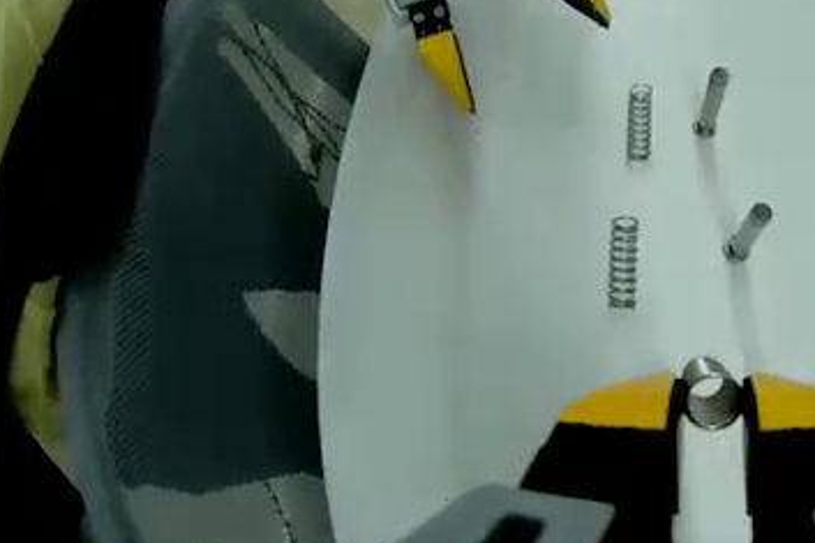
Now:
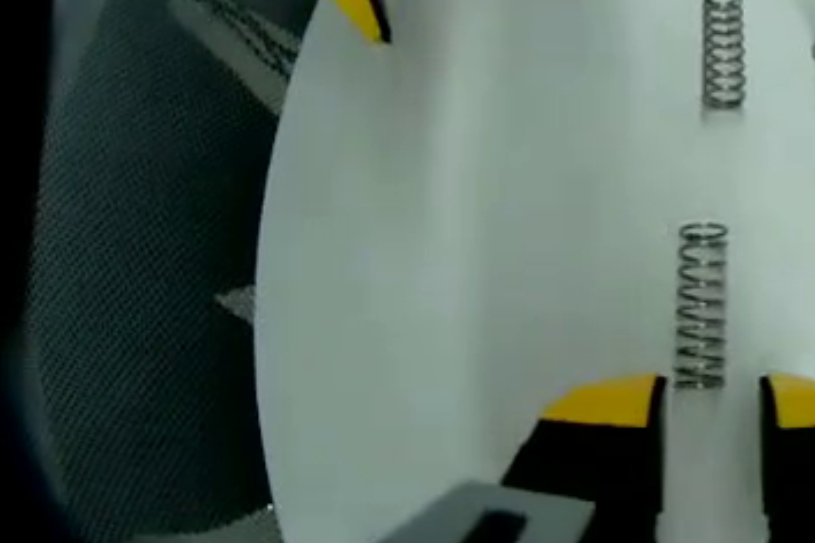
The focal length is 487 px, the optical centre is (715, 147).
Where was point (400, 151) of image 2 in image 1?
[443, 176]
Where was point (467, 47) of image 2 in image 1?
[486, 116]
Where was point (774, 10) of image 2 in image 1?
[672, 103]
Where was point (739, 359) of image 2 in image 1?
[645, 295]
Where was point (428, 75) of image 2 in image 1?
[460, 131]
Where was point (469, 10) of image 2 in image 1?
[485, 92]
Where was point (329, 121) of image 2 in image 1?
[387, 154]
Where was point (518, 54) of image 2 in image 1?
[519, 123]
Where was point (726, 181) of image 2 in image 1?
[639, 200]
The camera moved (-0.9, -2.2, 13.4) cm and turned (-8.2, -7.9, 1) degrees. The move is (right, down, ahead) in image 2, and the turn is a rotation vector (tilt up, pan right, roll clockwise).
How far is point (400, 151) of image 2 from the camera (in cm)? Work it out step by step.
Match in image 1: (443, 176)
Lens distortion: too large to triangulate
Estimated depth: about 16.5 cm
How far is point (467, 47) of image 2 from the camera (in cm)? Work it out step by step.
Match in image 1: (486, 116)
Lens distortion: too large to triangulate
Estimated depth: about 18.4 cm
